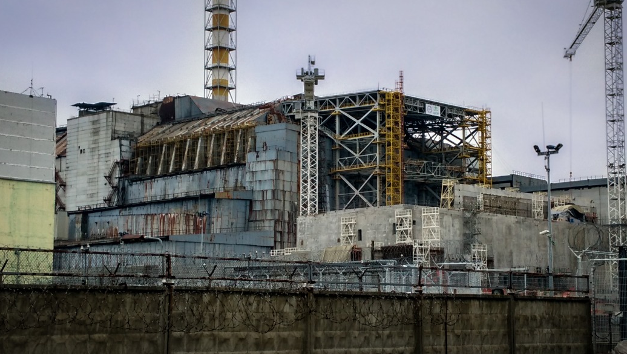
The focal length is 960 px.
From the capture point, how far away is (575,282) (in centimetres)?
4369

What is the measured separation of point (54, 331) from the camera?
85.2ft

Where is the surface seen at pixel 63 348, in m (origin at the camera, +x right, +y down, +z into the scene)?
(-6.83, 4.70, 26.10)

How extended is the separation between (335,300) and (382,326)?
8.08 ft

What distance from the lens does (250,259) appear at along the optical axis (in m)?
35.4

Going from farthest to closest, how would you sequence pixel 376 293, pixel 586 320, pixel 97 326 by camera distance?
pixel 586 320, pixel 376 293, pixel 97 326

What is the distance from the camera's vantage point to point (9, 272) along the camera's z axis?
2478 cm

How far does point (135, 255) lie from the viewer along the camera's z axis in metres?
28.0

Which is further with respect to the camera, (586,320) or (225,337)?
(586,320)

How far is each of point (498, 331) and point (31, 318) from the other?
1924cm

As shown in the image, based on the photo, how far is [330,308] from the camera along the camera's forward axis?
3212cm

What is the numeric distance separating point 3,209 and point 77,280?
4223cm

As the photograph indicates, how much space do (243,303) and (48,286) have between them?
652 centimetres

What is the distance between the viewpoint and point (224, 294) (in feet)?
97.1

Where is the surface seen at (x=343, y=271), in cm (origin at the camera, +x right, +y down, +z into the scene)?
(143, 450, 4567)

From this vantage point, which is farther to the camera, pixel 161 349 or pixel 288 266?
pixel 288 266

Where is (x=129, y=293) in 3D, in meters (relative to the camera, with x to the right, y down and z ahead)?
(-5.32, 3.36, 27.59)

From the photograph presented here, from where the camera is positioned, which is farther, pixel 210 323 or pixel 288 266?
pixel 288 266

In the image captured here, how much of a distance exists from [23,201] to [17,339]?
186ft

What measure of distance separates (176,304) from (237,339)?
2503mm

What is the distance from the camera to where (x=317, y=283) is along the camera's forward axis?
118 ft

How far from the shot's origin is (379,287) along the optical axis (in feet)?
112

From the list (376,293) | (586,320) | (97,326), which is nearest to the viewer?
(97,326)
